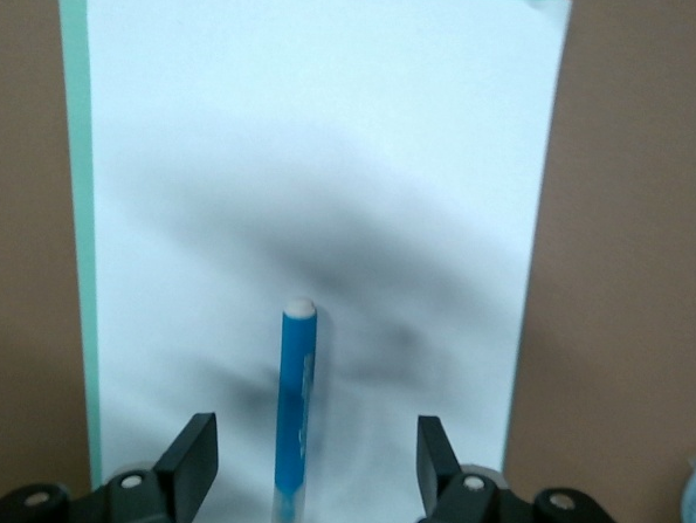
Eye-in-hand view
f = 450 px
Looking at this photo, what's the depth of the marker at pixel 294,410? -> 21.9 centimetres
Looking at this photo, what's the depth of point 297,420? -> 22.0 centimetres
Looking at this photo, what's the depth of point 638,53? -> 19.6 centimetres
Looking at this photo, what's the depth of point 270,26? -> 20.0 centimetres
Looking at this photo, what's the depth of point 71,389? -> 23.5 centimetres
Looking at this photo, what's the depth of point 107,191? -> 21.6 centimetres
